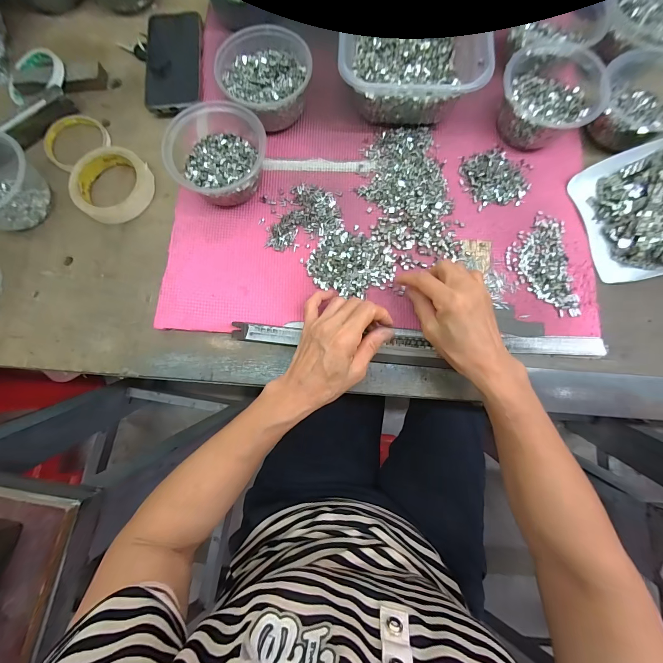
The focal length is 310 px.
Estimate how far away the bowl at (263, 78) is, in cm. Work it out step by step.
Endpoints: (267, 23), (267, 132)
True size ~ 14.1 cm
Size in pixels = 132 - 23 = 109 px
Distance = focal length * true size / size in pixels = 310 * 14.1 / 109 = 40.1 cm
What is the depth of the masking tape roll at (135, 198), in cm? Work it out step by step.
Endpoints: (68, 185), (155, 185)
True size ~ 11.4 cm
Size in pixels = 155 - 68 = 87 px
Distance = focal length * true size / size in pixels = 310 * 11.4 / 87 = 40.6 cm
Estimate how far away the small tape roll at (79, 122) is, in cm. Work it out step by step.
Endpoints: (48, 159), (101, 123)
True size ~ 9.0 cm
Size in pixels = sqrt((101 - 48)**2 + (159 - 123)**2) = 64 px
Distance = focal length * true size / size in pixels = 310 * 9.0 / 64 = 43.6 cm
